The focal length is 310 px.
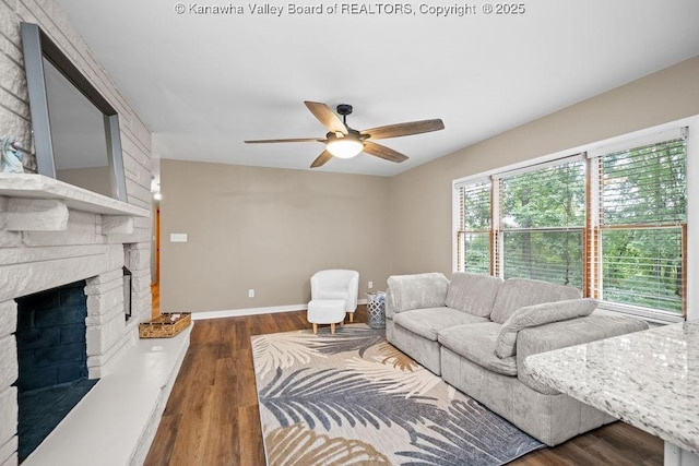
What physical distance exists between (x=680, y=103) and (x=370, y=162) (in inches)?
131

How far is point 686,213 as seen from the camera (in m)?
2.14

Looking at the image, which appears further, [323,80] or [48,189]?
[323,80]

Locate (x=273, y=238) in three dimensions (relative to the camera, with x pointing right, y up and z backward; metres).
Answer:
(-1.27, -0.09, -5.18)

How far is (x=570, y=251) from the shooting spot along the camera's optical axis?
2.91 metres

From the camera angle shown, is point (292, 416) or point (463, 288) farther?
point (463, 288)

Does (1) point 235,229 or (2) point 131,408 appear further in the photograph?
(1) point 235,229

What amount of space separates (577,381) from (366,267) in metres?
5.17

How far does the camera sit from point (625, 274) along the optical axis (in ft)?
8.25

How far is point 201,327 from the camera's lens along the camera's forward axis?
429 centimetres

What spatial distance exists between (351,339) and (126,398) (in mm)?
2332

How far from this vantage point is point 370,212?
5.85 m

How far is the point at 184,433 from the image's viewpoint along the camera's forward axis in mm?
2008

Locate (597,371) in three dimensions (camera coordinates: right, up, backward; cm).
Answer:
(57, -32, -71)

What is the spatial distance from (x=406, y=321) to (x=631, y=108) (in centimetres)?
257

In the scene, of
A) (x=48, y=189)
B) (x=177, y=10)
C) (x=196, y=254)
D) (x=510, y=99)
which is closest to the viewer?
(x=48, y=189)

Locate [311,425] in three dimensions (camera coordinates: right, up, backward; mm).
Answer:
(-255, -1300, -2098)

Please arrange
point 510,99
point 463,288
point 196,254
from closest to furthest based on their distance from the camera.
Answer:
point 510,99 < point 463,288 < point 196,254

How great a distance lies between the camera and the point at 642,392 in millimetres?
615

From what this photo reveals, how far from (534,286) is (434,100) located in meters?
1.88

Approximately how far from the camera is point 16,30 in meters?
1.40

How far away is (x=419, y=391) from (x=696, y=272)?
6.81ft

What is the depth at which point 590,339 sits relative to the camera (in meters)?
1.94
